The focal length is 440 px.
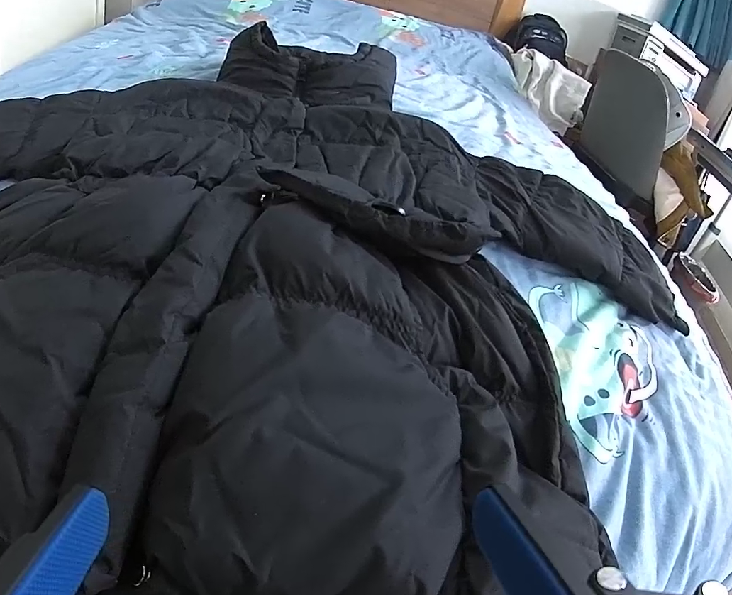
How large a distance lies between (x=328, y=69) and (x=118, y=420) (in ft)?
2.04

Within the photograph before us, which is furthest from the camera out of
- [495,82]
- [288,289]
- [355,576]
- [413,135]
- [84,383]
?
[495,82]

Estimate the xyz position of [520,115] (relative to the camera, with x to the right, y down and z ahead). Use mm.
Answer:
(458, -526, 1124)

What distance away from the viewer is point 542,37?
1563 millimetres

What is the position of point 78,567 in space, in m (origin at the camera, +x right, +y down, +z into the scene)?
(-0.066, 0.063, 0.071)

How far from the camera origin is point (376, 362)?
24.7 centimetres

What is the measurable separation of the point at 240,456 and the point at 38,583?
0.12m

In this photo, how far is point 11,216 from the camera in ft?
0.92

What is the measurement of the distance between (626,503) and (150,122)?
64.9 cm

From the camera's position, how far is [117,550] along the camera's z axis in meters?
0.14

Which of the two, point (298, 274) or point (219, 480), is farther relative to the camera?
point (298, 274)

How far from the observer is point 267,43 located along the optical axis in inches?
26.80

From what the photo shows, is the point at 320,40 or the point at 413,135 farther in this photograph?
the point at 320,40

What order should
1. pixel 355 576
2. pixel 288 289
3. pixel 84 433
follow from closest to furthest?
pixel 355 576
pixel 84 433
pixel 288 289

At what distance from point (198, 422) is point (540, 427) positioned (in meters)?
0.23

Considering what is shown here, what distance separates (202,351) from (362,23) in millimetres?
1547

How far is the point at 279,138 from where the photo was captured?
20.40 inches

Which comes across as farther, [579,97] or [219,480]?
[579,97]

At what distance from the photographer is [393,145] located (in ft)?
1.74

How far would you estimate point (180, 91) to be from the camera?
1.745 ft

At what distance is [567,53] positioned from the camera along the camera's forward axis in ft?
5.71

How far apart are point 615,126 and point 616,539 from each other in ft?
4.89

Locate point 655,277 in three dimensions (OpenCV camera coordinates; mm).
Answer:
(390, -40, 492)
